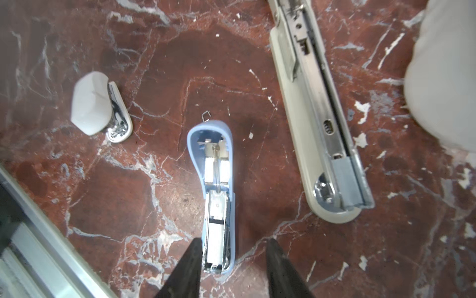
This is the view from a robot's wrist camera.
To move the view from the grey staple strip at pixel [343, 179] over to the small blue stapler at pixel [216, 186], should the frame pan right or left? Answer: left
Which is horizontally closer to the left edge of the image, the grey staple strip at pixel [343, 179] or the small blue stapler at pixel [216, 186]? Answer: the small blue stapler
